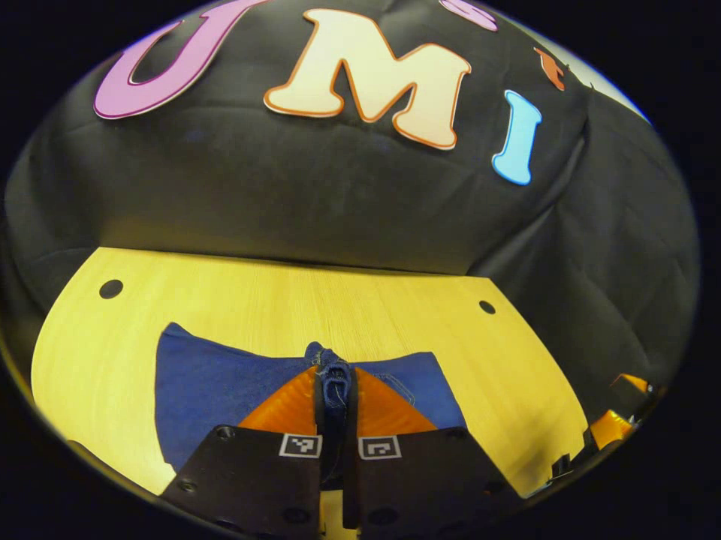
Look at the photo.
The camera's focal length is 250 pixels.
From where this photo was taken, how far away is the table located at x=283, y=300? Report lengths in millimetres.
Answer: 400 mm.
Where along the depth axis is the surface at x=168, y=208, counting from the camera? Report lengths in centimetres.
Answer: 31.1 cm.
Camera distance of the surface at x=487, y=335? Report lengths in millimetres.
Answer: 455 mm.
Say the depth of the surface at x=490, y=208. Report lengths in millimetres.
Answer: 449 mm.
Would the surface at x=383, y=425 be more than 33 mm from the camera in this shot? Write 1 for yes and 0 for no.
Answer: 1
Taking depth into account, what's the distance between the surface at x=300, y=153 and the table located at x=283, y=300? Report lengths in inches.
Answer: 10.9 in.
